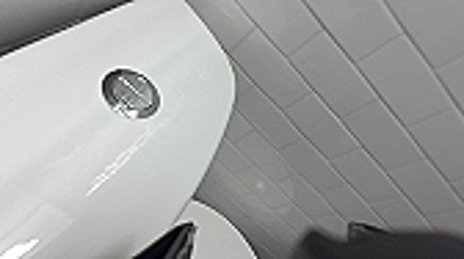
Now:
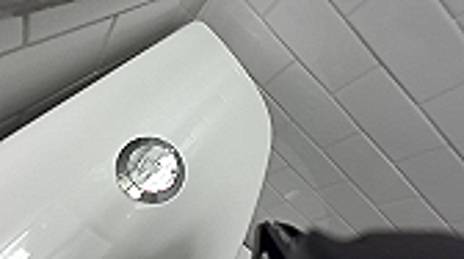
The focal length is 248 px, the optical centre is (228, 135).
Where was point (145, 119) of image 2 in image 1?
[124, 57]
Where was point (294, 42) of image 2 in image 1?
[254, 11]
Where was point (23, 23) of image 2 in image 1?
out of view
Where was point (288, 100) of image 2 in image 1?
[251, 65]
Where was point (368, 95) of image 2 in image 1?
[316, 56]
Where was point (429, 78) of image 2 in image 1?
[361, 39]
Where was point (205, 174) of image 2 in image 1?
[177, 106]
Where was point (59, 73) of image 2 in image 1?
[48, 9]
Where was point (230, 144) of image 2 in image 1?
[199, 88]
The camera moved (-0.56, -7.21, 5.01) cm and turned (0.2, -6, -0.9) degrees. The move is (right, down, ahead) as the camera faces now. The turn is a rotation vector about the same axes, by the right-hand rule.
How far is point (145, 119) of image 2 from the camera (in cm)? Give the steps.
In image 1: (124, 57)
Lens distortion: small
Corrected for the turn = (124, 57) rotated by (-0.2, 6, 0.9) degrees = (155, 59)
Parallax in y = 59 - 119 = -60 px
Pixels from centre = 59 - 135 = -76 px
Depth = (focal length * move down - pixels from centre * move ahead) / parallax = (248 * (-7.21) - (-76) * 5.01) / (-60) = (-1788.08 - (-380.76)) / (-60) = -1407.32 / (-60) = 23.5 cm
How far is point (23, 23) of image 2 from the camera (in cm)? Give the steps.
In image 1: out of view, so can't triangulate
Estimated depth ≈ 13.7 cm
